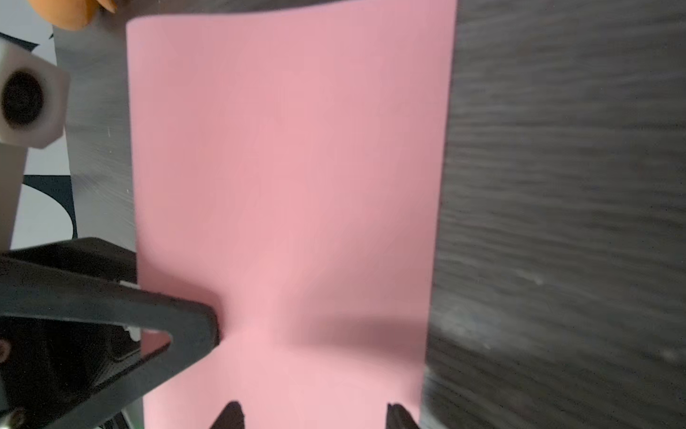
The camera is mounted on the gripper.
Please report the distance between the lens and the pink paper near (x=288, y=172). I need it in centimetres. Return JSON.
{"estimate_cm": 10.8}
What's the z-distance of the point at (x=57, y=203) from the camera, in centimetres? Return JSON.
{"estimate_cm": 51.0}
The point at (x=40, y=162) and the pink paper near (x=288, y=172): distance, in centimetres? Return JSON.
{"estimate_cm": 60.9}
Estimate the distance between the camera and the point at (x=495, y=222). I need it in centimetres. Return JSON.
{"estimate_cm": 8.2}
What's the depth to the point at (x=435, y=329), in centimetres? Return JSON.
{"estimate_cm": 9.5}
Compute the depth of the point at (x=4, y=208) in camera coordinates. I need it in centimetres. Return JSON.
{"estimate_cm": 10.5}
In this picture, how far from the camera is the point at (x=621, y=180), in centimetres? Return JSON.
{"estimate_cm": 6.7}
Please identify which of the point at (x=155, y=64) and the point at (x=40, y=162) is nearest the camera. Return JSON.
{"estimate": "point at (x=155, y=64)"}
